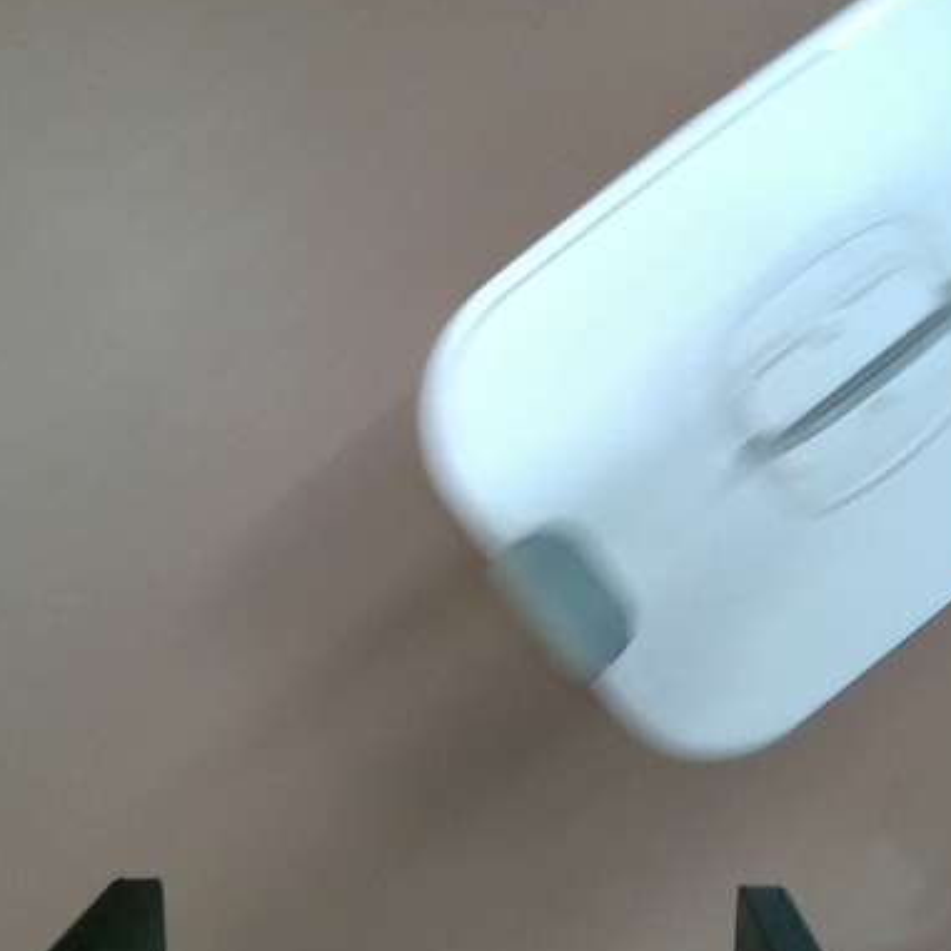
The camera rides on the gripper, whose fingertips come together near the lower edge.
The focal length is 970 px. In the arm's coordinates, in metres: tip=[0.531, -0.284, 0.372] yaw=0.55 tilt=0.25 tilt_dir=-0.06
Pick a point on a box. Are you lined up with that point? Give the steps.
Box: at (834, 355)
Spot straight below the gripper: (357, 517)
Error right in the image ≈ 0.198 m
Error up in the image ≈ 0.078 m
Image right, in the arm's axes = (cos(yaw), sin(yaw)) = (cos(0.55), sin(0.55)) = (0.853, 0.523)
Image up, in the arm's axes = (-sin(yaw), cos(yaw)) = (-0.523, 0.853)
Move = error right * image right + error up * image up = 0.198 * (0.853, 0.523) + 0.078 * (-0.523, 0.853) = (0.128, 0.170) m
Target = tip + move = (0.531, -0.284) + (0.128, 0.170) = (0.659, -0.114) m
Distance to move = sqrt(0.128^2 + 0.170^2) = 0.213 m
Lined up (within 0.02 m)? 0.213 >= 0.02, so no
